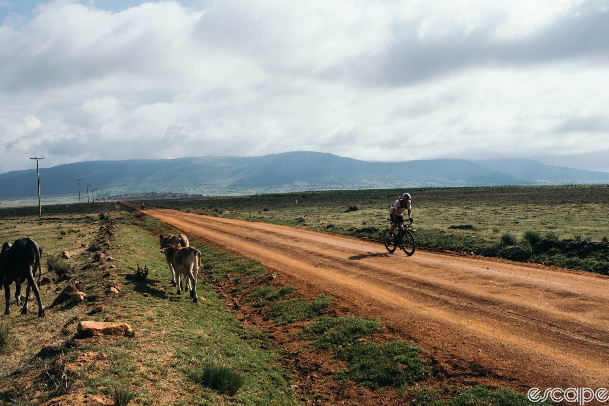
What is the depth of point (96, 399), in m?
5.574
